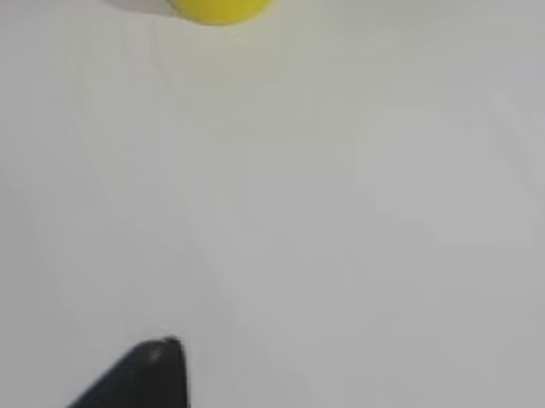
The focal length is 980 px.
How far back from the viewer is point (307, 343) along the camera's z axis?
0.325 meters

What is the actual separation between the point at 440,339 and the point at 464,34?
15.0 cm

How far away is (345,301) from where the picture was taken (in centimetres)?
33.3

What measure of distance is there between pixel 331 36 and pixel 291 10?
0.026 m

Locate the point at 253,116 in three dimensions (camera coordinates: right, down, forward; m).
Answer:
(-0.008, -0.035, 0.393)

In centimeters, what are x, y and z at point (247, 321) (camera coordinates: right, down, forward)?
(-0.8, 3.9, 33.3)

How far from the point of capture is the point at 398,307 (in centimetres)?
32.9

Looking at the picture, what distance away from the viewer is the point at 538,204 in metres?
0.349

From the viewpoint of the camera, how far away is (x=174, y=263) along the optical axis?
0.352 m

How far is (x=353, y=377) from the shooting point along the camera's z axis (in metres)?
0.315

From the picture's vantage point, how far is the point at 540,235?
34.0 centimetres

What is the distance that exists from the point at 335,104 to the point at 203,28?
7.7 cm

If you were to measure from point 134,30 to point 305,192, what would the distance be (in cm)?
12.4

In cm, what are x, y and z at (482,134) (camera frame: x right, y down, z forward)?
(8.1, -2.7, 37.3)

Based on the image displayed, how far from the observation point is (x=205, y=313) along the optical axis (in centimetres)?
33.7

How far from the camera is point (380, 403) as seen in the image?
0.309 metres

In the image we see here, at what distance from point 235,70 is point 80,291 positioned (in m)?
0.117

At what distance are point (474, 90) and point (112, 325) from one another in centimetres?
16.7
